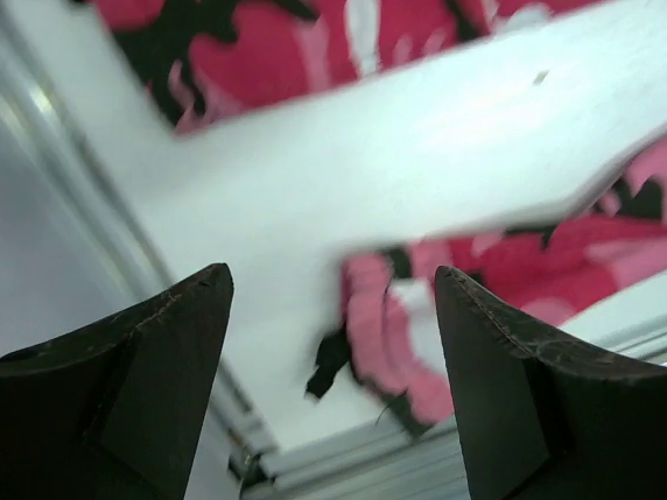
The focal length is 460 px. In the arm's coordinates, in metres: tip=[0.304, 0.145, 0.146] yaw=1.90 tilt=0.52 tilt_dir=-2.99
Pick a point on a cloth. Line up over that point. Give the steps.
Cloth: at (229, 28)
Spot straight below the gripper: (317, 172)
Error right in the picture ~ -0.044 m
Error up in the picture ~ 0.079 m
Picture right, in the arm's axes = (cos(yaw), sin(yaw)) = (cos(1.90), sin(1.90)) = (-0.323, 0.946)
Picture up, in the arm's axes = (-sin(yaw), cos(yaw)) = (-0.946, -0.323)
Move = error right * picture right + error up * picture up = -0.044 * (-0.323, 0.946) + 0.079 * (-0.946, -0.323) = (-0.061, -0.067) m
Goal = tip + move = (0.304, 0.145) + (-0.061, -0.067) = (0.243, 0.078) m
Length of the move = sqrt((-0.061)**2 + (-0.067)**2) = 0.091 m
Lined up to begin with (within 0.02 m)? 0.091 >= 0.02, so no
